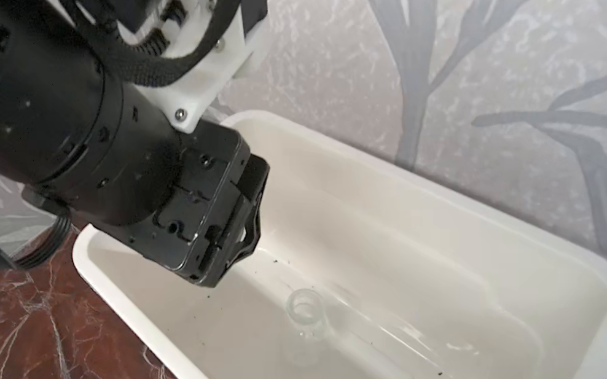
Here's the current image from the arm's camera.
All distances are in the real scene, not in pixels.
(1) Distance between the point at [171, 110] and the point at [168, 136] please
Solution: It comes to 1.4 centimeters.
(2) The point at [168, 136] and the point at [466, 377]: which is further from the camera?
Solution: the point at [466, 377]
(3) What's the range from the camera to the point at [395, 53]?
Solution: Somewhere near 51.3 centimeters.
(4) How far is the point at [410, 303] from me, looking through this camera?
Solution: About 41.7 centimeters.
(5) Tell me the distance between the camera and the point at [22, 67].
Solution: I'd say 10.7 centimeters.
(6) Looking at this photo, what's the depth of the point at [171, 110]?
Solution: That's 18.8 centimeters.
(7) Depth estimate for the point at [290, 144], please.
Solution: Somewhere near 41.0 centimeters.
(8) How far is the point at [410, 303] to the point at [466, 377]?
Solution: It comes to 8.0 centimeters.
